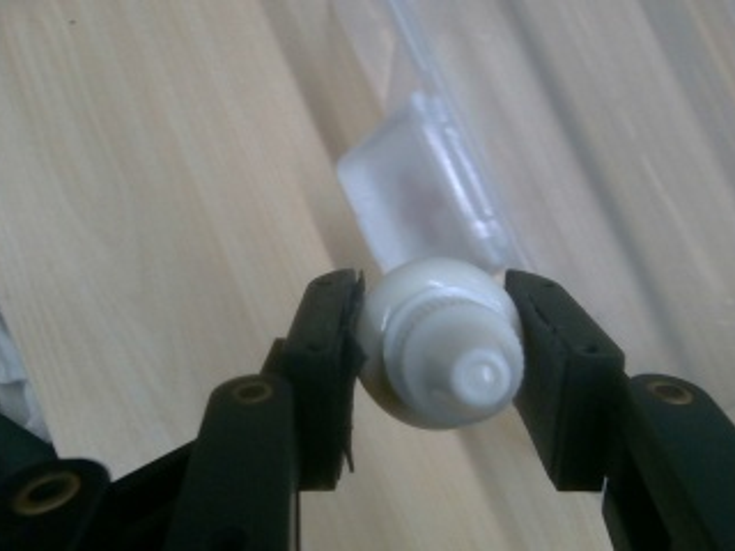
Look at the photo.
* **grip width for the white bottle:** 2.6 centimetres
